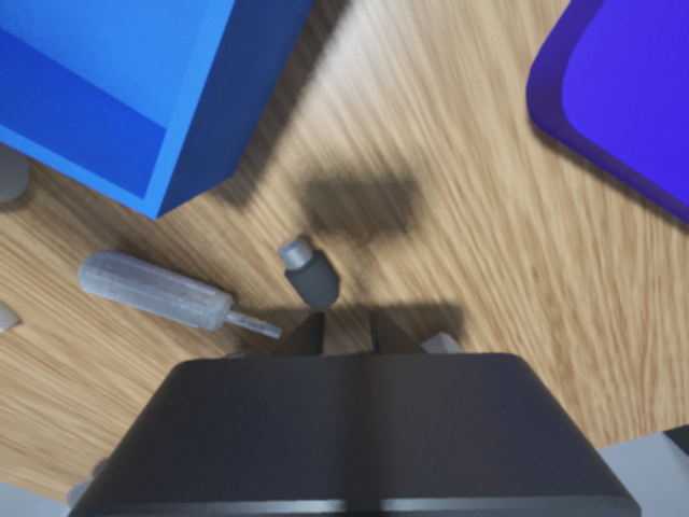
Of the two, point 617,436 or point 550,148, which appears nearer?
point 550,148

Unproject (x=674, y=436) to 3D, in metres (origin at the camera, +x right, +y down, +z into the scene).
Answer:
(1.771, 0.956, 1.411)

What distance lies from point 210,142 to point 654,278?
24.5cm

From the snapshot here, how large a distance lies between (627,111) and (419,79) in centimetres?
9.1

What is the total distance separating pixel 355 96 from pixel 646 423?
1.180 ft

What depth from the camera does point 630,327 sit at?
0.18 metres

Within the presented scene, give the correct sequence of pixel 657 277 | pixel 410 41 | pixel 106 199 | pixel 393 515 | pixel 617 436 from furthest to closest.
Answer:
pixel 617 436
pixel 657 277
pixel 106 199
pixel 410 41
pixel 393 515

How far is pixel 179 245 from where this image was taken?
141 mm

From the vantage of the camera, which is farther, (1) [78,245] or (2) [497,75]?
(1) [78,245]

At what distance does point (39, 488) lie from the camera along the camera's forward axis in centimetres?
26.3

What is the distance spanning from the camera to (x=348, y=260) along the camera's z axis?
0.485 feet

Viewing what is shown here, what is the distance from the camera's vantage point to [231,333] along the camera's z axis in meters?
0.17

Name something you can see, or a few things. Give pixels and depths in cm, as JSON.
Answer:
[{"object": "plug", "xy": [309, 273], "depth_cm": 12.6}, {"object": "screwdriver", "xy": [164, 293], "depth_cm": 13.1}]

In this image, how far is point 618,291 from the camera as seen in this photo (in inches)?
6.39

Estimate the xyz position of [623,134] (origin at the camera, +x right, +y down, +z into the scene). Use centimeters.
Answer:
(12.5, -5.5, 11.7)

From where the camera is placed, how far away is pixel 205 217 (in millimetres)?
134

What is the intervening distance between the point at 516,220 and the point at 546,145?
0.119 feet

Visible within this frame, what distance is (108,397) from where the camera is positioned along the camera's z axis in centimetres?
20.0
